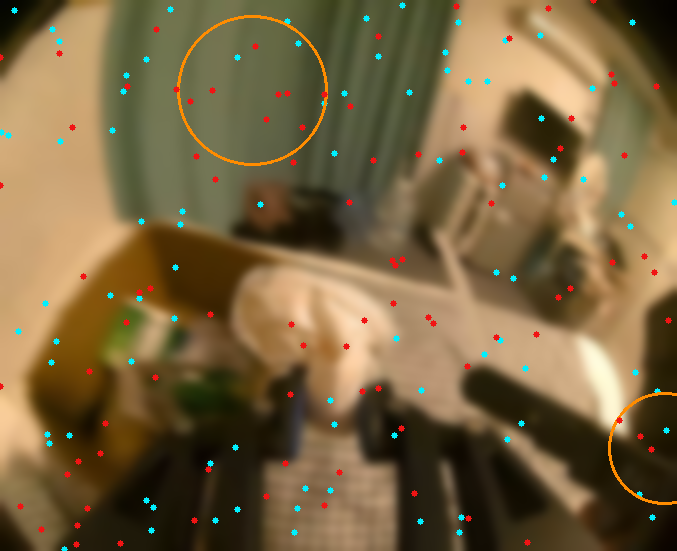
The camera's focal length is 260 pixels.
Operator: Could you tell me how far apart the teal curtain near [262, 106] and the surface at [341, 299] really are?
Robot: Roughly 134.2 centimetres
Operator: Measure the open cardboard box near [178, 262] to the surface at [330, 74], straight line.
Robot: Roughly 175.0 centimetres
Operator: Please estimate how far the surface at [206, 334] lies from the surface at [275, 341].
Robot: Roughly 20.5 centimetres
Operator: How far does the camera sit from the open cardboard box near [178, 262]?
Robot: Roughly 28.6 centimetres
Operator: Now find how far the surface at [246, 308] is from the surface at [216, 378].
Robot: Roughly 16.0 centimetres
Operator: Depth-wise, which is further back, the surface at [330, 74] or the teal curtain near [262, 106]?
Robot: The surface at [330, 74]
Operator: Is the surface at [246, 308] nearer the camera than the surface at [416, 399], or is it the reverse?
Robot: The surface at [246, 308]
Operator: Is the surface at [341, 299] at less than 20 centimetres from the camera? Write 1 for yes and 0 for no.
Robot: 1
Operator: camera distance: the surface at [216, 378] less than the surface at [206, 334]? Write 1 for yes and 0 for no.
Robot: 1
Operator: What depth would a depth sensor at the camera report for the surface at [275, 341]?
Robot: Roughly 10.7 centimetres
